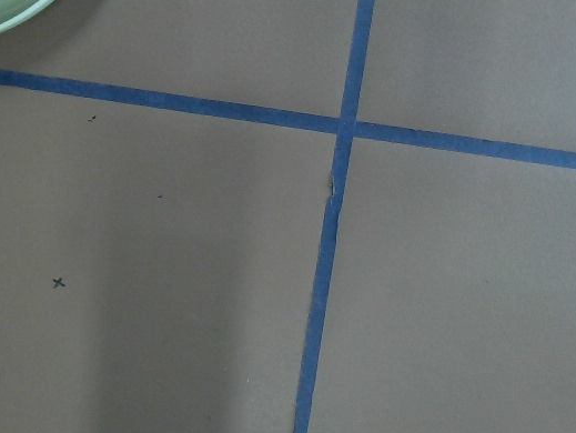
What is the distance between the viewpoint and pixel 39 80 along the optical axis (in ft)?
1.060

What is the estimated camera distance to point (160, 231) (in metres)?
0.327

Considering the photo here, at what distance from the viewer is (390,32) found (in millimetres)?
321

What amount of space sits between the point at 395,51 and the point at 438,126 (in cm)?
5.4

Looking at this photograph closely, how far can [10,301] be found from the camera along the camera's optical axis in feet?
1.082

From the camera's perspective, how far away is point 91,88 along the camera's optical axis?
32.3cm

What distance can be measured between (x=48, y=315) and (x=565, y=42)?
371mm

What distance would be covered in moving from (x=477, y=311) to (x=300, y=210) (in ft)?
0.425

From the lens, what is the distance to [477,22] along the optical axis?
0.320m

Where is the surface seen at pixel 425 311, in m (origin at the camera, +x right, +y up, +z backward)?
(0.087, -0.060, -0.329)

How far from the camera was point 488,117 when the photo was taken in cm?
32.3

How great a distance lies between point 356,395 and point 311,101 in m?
0.190

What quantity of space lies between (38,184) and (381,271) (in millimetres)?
226

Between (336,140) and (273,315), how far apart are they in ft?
0.390

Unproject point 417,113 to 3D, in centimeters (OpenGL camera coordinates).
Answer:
(8.2, 6.5, -32.3)

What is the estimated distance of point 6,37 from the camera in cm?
32.2

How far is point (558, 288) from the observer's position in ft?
1.075

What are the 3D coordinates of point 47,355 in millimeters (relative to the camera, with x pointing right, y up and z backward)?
(-155, -90, -331)
